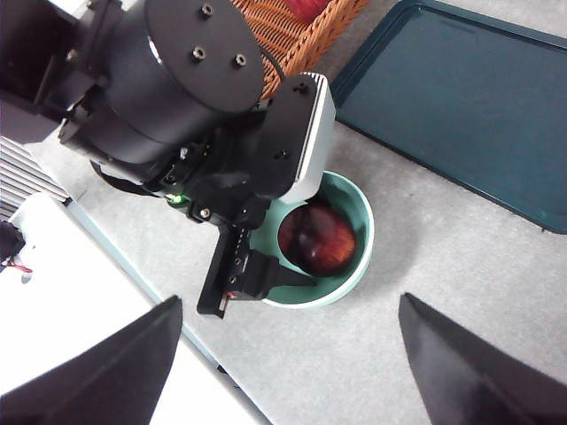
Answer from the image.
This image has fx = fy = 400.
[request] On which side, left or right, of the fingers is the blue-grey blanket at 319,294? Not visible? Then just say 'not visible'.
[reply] not visible
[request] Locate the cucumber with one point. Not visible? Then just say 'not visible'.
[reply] not visible
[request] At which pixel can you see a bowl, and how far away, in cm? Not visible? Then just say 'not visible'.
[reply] 362,239, 31.8 centimetres
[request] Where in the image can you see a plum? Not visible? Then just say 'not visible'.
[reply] 317,239
